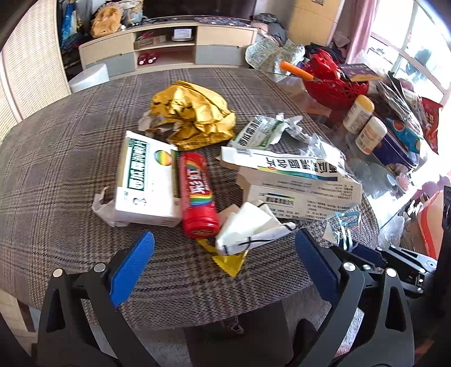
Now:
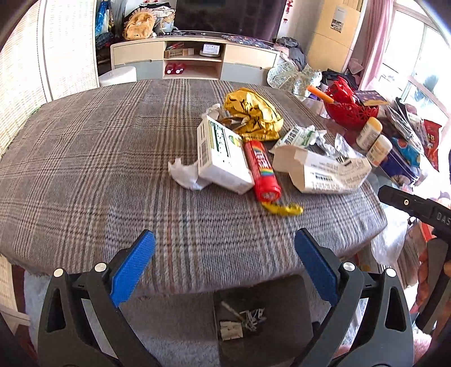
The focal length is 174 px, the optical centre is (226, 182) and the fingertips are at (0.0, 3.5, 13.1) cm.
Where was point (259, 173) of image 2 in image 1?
[189, 202]
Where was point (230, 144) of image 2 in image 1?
[152, 167]
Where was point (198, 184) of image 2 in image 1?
[118, 223]
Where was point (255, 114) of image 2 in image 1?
[189, 115]
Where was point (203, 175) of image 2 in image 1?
[115, 218]
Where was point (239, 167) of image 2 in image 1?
[158, 201]
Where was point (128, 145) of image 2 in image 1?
[68, 173]
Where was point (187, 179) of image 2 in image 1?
[106, 219]
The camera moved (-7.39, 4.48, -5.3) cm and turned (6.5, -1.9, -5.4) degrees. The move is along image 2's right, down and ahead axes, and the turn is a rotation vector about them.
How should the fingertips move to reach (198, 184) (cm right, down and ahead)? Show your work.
In image 1: (118, 223)
Lens distortion: too large to triangulate
Depth ≈ 20.0 cm
Right of the camera = (x − centre x) × depth ÷ focal length = (198 − 226) × 20.0 ÷ 174 = -3.2 cm
Down from the camera = (y − centre y) × depth ÷ focal length = (184 − 182) × 20.0 ÷ 174 = 0.2 cm
Offset = (right, down, depth) − fingertips = (-3.2, 0.2, 20.0) − (0.0, 3.5, 13.1) = (-3.2, -3.3, 6.9) cm
Is that point where the fingertips would close? no
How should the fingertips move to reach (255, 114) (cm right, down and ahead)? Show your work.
In image 1: (189, 115)
Lens distortion: too large to triangulate
Depth ≈ 24.8 cm
Right of the camera ≈ 4.5 cm
Down from the camera ≈ -10.3 cm
Offset = (right, down, depth) − fingertips = (4.5, -10.3, 24.8) − (0.0, 3.5, 13.1) = (4.5, -13.8, 11.7) cm
Is that point where the fingertips would close? no
